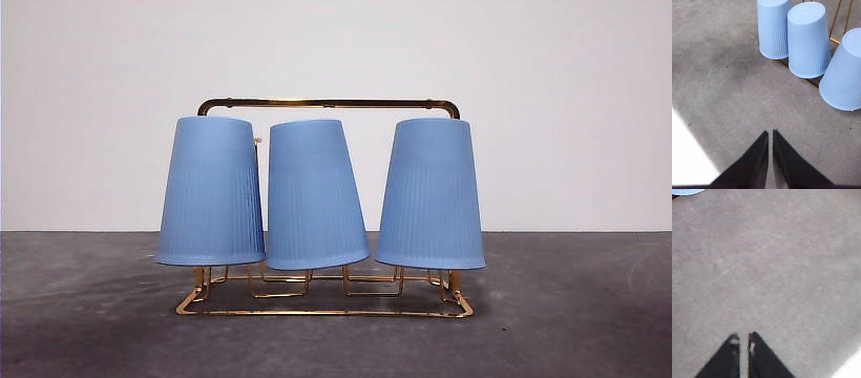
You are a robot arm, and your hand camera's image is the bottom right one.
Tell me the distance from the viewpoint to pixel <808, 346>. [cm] 40.1 cm or so.
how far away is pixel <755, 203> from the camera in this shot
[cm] 45.1 cm, roughly.
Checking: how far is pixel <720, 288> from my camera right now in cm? 39.8 cm from the camera.
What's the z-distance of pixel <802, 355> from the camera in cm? Close to 39.6 cm.
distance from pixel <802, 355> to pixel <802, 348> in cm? It's about 0.7 cm.
